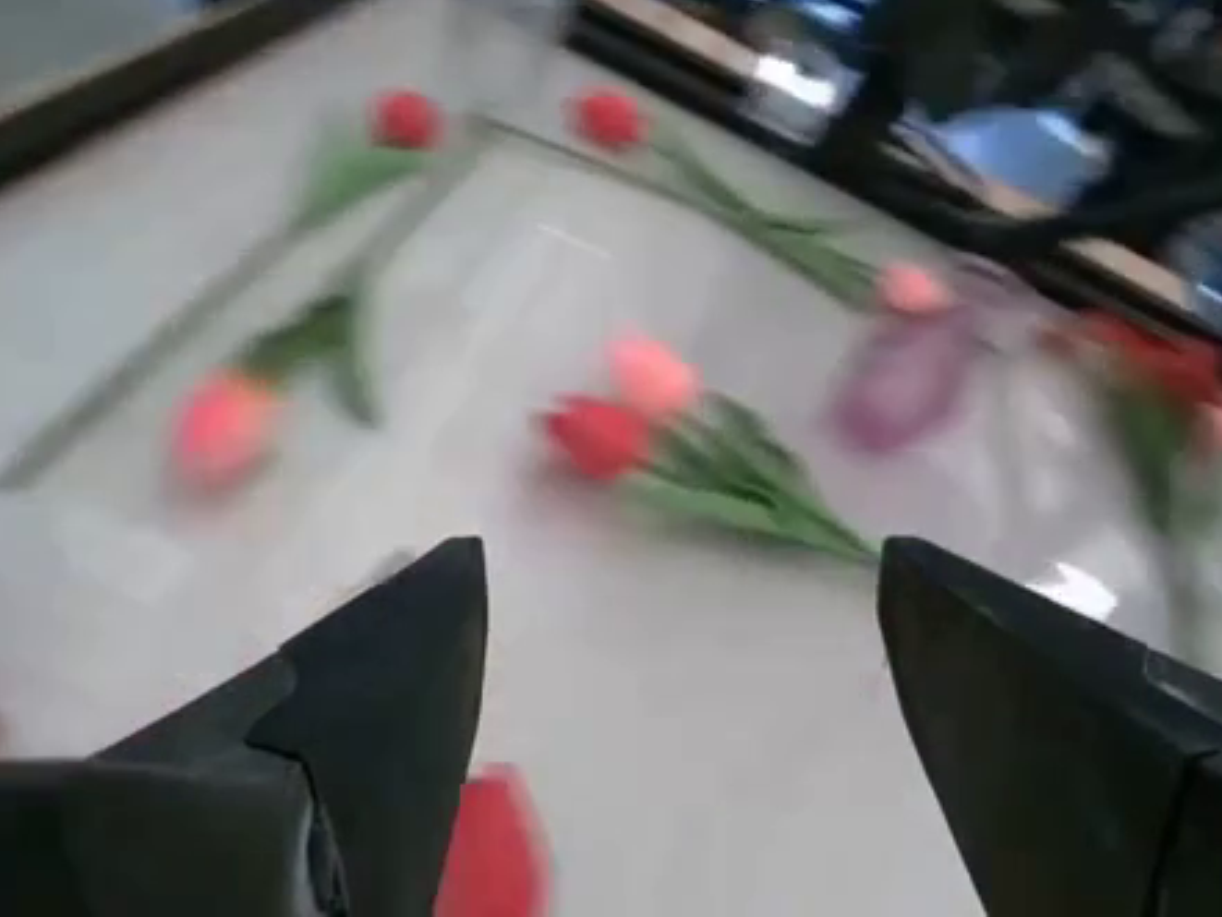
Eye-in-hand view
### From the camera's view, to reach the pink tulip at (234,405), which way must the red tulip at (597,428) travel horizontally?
left

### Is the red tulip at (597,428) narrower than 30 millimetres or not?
no

